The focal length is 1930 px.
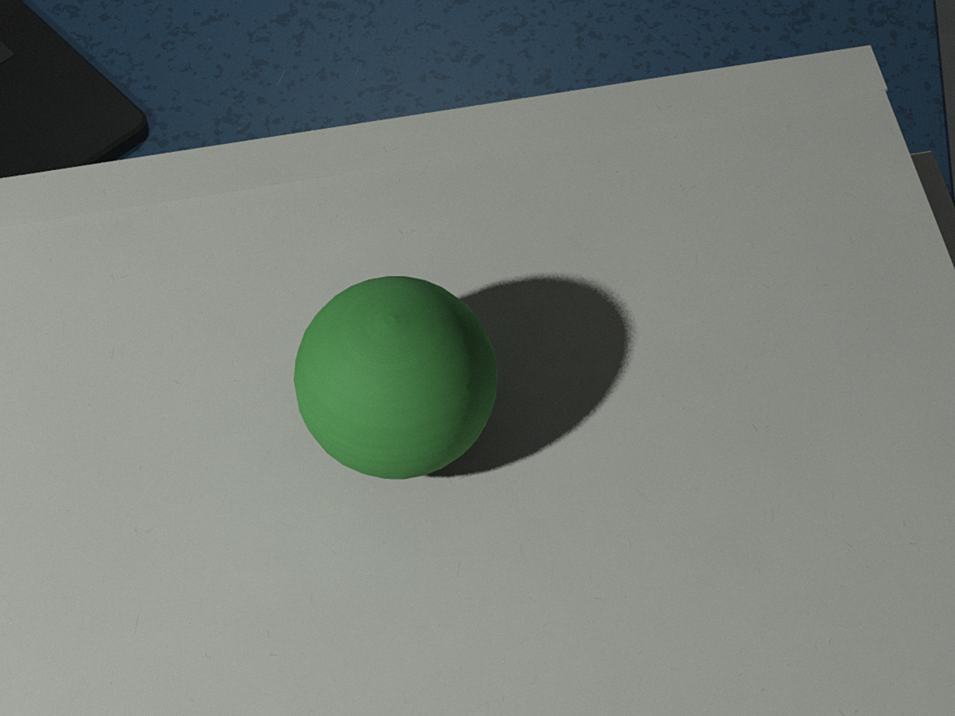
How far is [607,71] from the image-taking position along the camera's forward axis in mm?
1041

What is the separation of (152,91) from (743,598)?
732mm

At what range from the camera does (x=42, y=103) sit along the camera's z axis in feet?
3.354

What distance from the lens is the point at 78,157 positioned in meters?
1.001

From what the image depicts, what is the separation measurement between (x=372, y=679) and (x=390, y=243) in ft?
0.336

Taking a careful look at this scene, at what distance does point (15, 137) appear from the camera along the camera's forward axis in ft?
3.314

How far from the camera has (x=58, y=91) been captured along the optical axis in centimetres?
102.7

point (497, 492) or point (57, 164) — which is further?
point (57, 164)

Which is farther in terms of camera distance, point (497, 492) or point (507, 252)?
point (507, 252)

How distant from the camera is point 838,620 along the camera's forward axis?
36.9 cm

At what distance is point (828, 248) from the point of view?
417mm

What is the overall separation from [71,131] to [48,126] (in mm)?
13

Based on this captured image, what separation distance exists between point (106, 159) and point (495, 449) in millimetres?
659

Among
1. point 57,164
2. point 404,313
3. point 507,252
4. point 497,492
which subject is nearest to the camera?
point 404,313

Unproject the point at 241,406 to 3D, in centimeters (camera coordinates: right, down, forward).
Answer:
(-4.9, 1.0, 39.9)

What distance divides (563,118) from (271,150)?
0.218ft

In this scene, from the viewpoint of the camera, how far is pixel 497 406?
0.397 meters

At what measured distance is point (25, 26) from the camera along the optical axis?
105.3 centimetres

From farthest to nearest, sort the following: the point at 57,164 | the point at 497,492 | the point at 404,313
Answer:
the point at 57,164
the point at 497,492
the point at 404,313

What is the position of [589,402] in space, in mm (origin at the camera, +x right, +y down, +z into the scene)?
(23, 9, 397)

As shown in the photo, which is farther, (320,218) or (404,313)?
(320,218)

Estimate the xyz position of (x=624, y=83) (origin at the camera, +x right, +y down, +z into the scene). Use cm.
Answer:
(3.4, -6.3, 44.4)

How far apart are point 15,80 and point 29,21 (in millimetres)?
42
